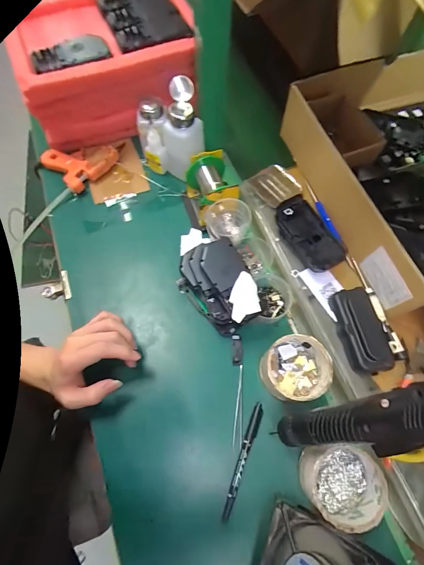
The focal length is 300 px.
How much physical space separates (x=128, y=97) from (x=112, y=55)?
0.07 m

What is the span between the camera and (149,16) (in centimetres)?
47.8

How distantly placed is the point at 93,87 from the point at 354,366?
0.57m

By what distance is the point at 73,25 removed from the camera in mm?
548

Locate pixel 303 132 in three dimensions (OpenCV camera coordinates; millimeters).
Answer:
(145, -237, 470)

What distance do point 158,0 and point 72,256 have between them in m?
0.44

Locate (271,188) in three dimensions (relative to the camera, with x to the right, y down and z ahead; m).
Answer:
(0.096, -0.152, 0.482)

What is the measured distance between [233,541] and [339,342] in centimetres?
31.0

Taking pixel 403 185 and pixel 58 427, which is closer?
pixel 403 185

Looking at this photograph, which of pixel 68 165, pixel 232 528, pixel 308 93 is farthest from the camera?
pixel 68 165

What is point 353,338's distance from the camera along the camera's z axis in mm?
369

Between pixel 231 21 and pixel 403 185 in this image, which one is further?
pixel 231 21

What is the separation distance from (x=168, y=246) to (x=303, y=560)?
0.43 meters

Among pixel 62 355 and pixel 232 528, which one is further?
pixel 232 528

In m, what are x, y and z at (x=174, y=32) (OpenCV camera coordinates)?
(-0.059, -0.396, 0.472)

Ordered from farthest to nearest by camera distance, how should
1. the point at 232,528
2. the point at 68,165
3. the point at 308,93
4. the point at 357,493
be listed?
the point at 68,165, the point at 308,93, the point at 232,528, the point at 357,493

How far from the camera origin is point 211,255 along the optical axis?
41.1 cm

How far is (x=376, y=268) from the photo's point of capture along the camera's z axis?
386 mm

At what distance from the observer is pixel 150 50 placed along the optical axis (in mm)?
462

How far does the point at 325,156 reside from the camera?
0.46 meters

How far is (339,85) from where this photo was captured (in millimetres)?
507

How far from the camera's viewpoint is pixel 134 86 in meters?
0.50

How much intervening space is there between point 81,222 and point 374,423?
51.1 cm
